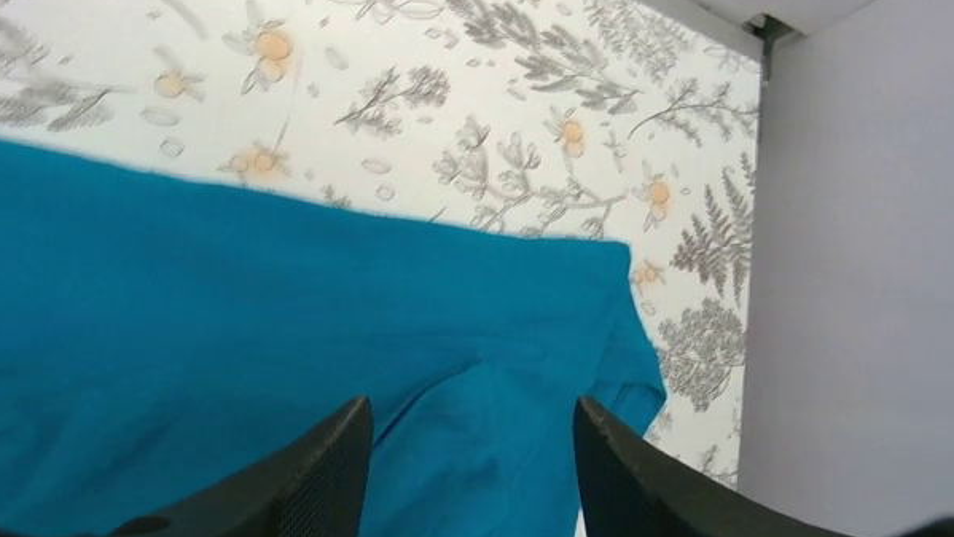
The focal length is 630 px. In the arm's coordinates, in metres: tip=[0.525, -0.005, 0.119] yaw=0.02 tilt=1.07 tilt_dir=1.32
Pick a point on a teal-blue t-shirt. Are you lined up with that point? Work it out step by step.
Teal-blue t-shirt: pixel (166, 327)
Spot straight below the gripper: (360, 410)
Offset right in the picture ≈ -0.067 m
Offset up in the picture ≈ 0.027 m
Picture right, in the arm's axes = (cos(yaw), sin(yaw)) = (cos(0.02), sin(0.02)) = (1.000, 0.020)
Picture up, in the arm's axes = (-sin(yaw), cos(yaw)) = (-0.020, 1.000)
Move = offset right × picture right + offset up × picture up = -0.067 × (1.000, 0.020) + 0.027 × (-0.020, 1.000) = (-0.068, 0.026) m
Target = tip + move = (0.525, -0.005) + (-0.068, 0.026) = (0.457, 0.021) m
Length of the move = √((-0.068)² + 0.026²) = 0.073 m
Lined up (within 0.02 m)? 0.073 ≥ 0.02, so no
